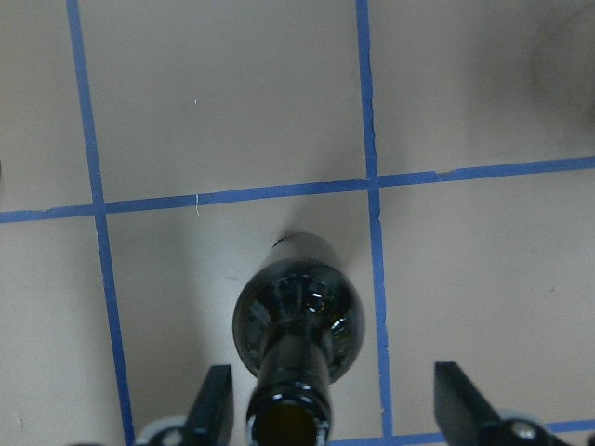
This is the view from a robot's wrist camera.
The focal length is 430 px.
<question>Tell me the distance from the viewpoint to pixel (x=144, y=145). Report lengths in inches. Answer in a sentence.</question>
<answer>In this image, the depth of pixel (x=144, y=145) is roughly 14.6 in.</answer>
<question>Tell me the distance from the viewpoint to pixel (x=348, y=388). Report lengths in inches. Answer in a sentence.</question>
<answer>In this image, the depth of pixel (x=348, y=388) is roughly 15.4 in.</answer>
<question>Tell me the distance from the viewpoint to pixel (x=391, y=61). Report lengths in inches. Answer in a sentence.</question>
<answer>In this image, the depth of pixel (x=391, y=61) is roughly 14.1 in.</answer>
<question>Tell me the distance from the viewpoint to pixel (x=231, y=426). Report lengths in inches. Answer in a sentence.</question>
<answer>In this image, the depth of pixel (x=231, y=426) is roughly 5.8 in.</answer>
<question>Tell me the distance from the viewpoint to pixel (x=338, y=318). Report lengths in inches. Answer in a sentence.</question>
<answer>In this image, the depth of pixel (x=338, y=318) is roughly 8.3 in.</answer>
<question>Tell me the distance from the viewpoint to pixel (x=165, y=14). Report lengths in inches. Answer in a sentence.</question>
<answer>In this image, the depth of pixel (x=165, y=14) is roughly 14.1 in.</answer>
